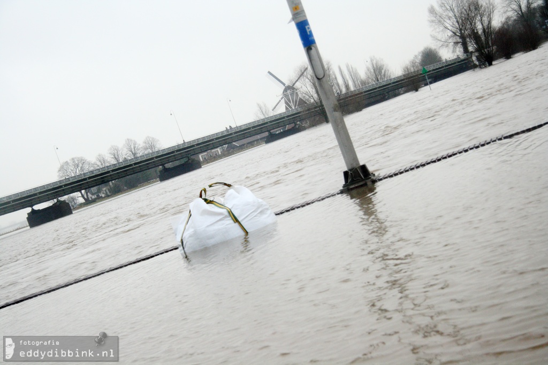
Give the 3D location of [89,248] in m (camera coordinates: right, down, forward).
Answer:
(-4.59, 1.63, 11.78)

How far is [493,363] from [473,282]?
0.71m

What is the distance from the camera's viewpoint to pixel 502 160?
4.76 meters

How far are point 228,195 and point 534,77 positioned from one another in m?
10.8

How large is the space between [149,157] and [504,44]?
5207cm

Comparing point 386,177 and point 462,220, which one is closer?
point 462,220

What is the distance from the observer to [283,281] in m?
3.33

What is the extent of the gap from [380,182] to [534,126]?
78.6 inches

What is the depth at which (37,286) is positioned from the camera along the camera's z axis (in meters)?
7.82

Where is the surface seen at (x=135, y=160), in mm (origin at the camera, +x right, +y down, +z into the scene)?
(-21652, -3392, 74062)

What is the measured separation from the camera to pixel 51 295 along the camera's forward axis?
641cm

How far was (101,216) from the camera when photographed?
2942cm

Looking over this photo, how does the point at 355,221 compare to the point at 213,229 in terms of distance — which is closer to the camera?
the point at 355,221

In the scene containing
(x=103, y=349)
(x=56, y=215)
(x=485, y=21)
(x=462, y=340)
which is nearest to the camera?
(x=462, y=340)

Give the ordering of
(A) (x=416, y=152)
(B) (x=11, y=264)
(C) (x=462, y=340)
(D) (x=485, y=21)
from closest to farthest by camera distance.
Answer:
(C) (x=462, y=340), (A) (x=416, y=152), (B) (x=11, y=264), (D) (x=485, y=21)

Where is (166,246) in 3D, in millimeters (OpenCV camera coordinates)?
(-1723, 1035, 7598)

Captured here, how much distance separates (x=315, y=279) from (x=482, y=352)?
1572 mm

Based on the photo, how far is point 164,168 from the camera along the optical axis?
79438 mm

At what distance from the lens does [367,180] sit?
263 inches

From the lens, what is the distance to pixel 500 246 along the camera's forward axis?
8.42 feet

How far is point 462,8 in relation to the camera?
4953cm

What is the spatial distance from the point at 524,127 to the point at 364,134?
12438 mm
